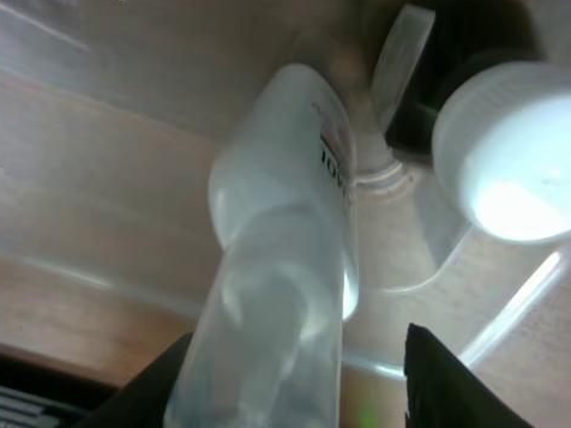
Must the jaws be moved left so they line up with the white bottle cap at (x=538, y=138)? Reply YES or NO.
NO
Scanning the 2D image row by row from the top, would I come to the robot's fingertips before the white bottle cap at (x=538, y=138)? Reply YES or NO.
NO
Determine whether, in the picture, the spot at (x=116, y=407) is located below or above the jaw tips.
below
